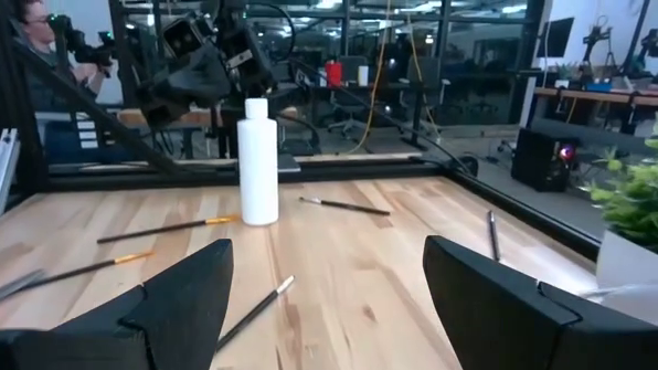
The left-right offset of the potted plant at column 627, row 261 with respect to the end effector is 25.7 cm right.
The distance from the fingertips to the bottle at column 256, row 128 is 34.7 cm.
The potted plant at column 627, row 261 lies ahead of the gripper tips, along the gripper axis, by 16.1 cm.
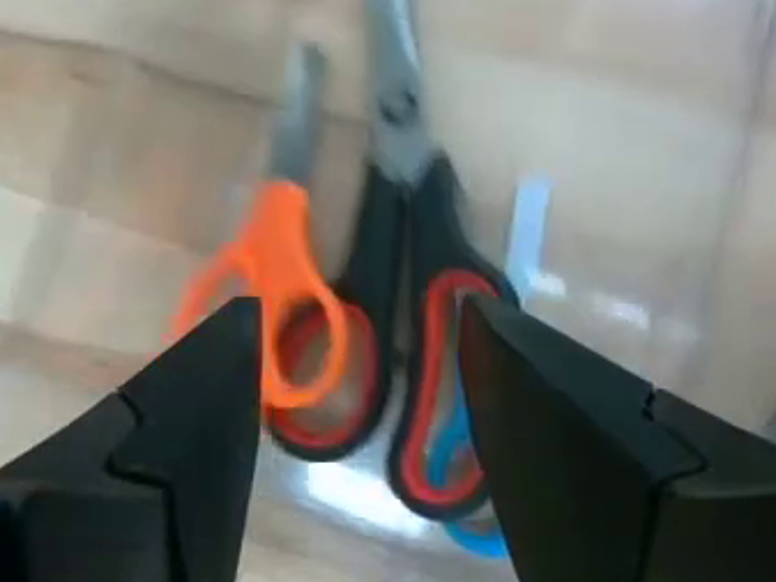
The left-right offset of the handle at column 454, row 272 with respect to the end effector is 3.2 cm right.
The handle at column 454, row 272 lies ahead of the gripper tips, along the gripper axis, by 10.3 cm.
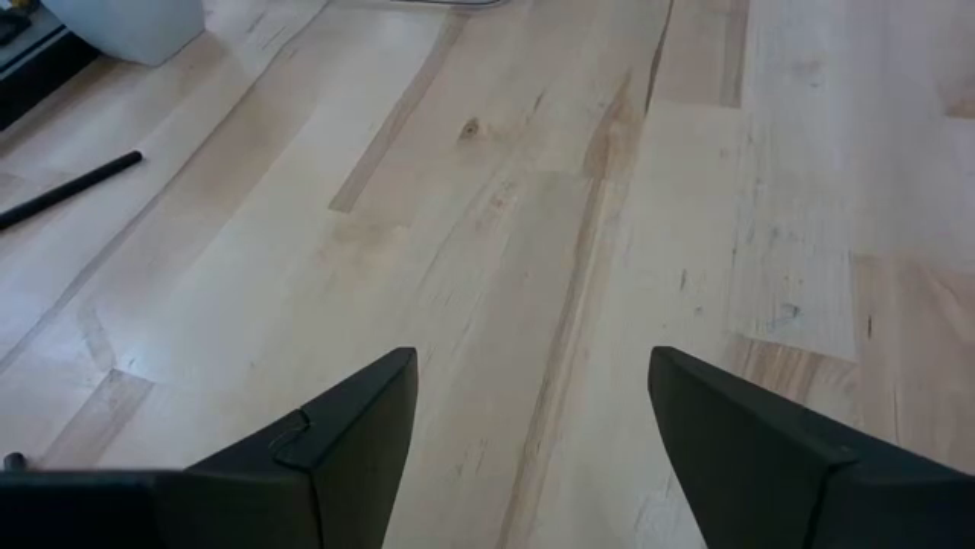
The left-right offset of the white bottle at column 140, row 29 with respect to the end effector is 22.8 cm left.
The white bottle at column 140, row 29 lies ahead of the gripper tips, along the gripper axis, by 24.0 cm.
